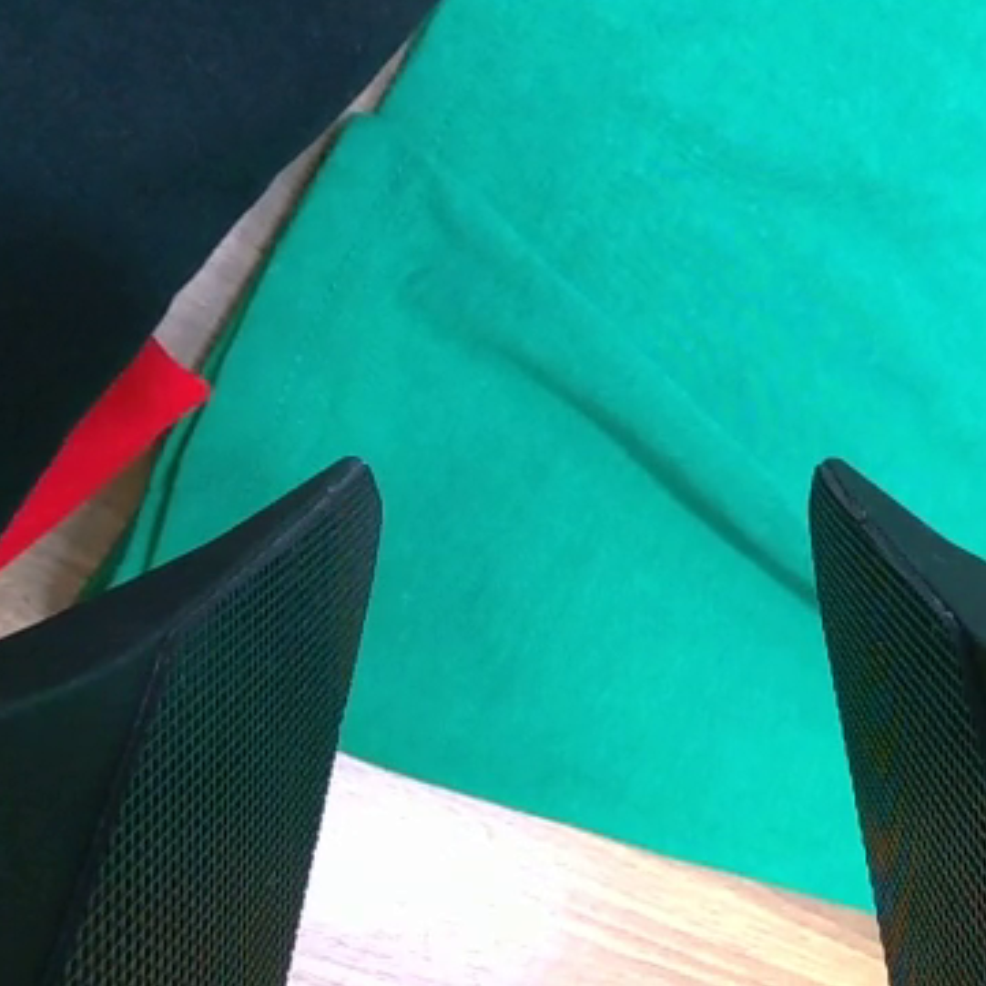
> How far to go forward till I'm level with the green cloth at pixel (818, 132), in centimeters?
That'd be 15.0 centimeters.
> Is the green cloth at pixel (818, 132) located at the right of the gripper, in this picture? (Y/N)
Y
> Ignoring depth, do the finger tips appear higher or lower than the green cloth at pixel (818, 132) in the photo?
The finger tips are lower in the photo.
